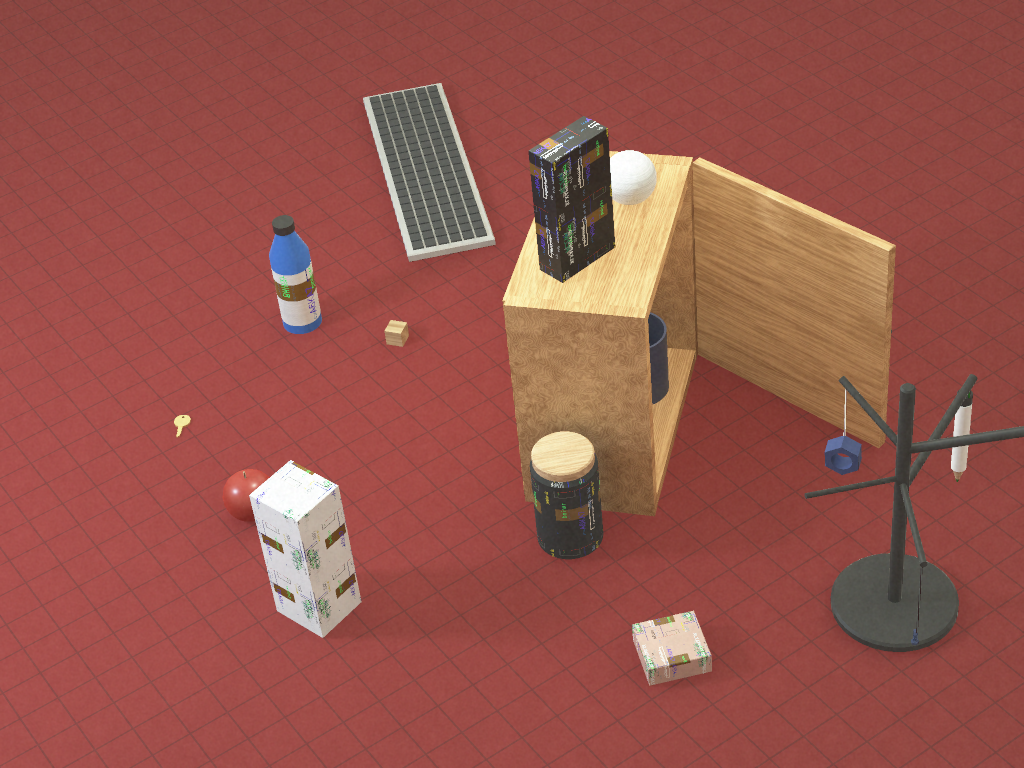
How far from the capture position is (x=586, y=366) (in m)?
2.392

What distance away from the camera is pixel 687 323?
8.886 ft

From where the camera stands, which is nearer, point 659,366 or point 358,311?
point 659,366

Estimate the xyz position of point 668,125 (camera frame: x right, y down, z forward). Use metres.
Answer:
(0.245, -0.405, 3.167)

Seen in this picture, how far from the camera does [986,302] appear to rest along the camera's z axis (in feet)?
9.148

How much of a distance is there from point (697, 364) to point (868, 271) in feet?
1.257

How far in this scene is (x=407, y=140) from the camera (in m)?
3.166

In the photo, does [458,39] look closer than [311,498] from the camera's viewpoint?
No

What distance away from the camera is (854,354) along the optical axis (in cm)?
252.1

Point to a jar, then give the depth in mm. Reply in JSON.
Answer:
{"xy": [566, 495], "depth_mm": 2411}

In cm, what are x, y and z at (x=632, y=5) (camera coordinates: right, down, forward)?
(20.5, -64.5, 344.0)

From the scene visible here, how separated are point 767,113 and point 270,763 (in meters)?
1.397

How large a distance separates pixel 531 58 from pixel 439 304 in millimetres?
640

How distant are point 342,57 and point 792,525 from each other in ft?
4.297

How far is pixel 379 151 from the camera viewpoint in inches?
124.26

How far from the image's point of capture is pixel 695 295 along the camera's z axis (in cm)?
268.4

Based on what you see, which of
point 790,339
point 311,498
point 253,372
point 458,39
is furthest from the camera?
point 458,39

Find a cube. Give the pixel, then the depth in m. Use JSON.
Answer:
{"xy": [396, 333], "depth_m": 2.808}

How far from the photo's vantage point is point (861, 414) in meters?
2.576
